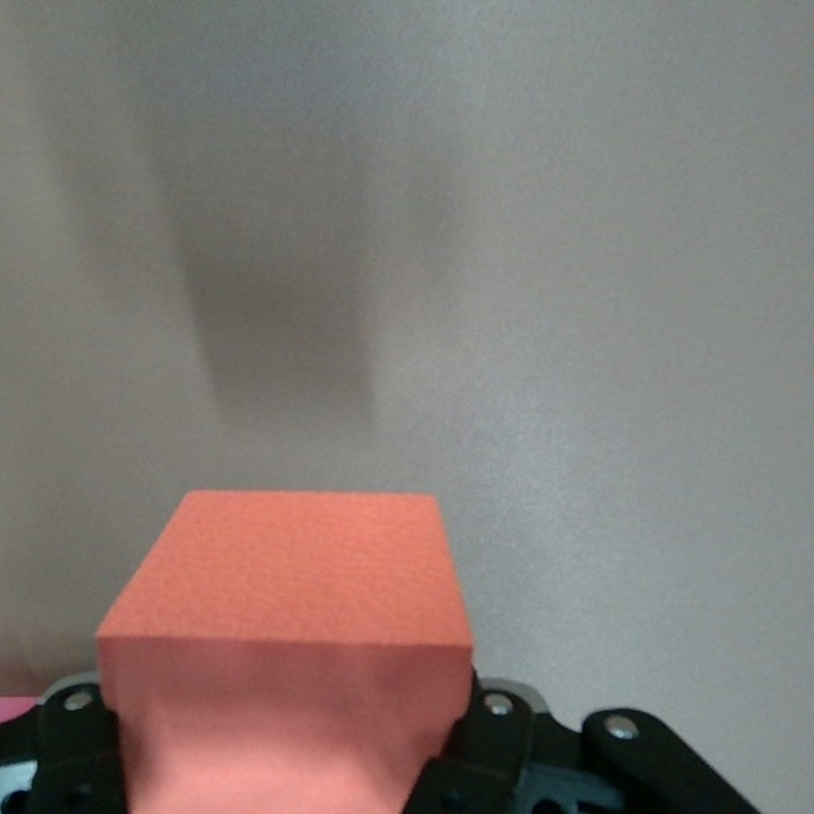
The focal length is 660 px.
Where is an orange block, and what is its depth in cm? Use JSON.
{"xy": [284, 645], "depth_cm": 10.1}
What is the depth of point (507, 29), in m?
0.22
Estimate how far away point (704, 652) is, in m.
0.28
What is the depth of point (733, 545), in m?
0.26
